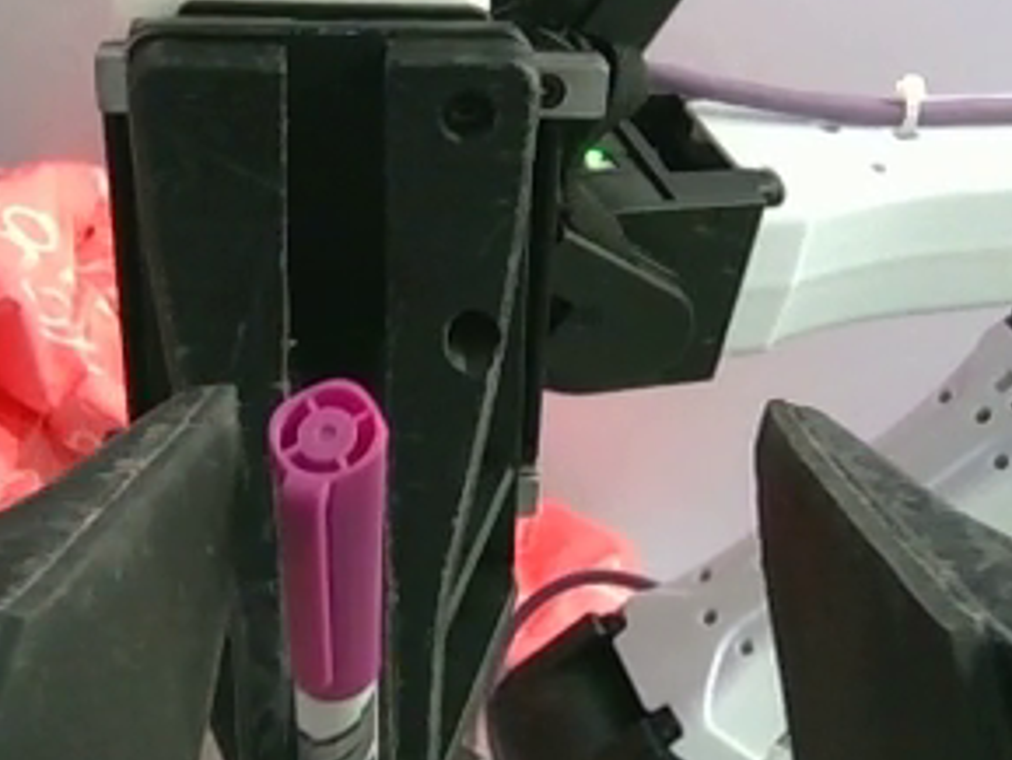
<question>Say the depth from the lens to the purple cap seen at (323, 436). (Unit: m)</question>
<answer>0.143 m</answer>
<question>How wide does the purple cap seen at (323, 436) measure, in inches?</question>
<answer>0.4 in</answer>
